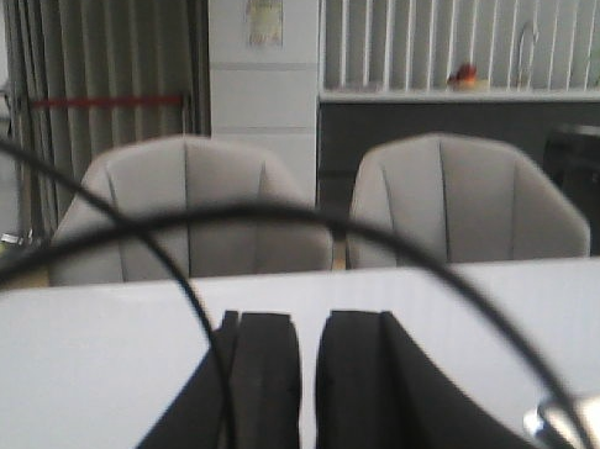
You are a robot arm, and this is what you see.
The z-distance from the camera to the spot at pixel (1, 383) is 60.2 cm.
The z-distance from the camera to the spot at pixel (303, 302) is 80.7 cm.
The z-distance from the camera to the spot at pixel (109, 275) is 106.2 cm.
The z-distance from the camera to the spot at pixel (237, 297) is 83.0 cm.
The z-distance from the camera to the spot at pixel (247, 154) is 117.1 cm.
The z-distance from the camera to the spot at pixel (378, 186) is 119.4 cm.
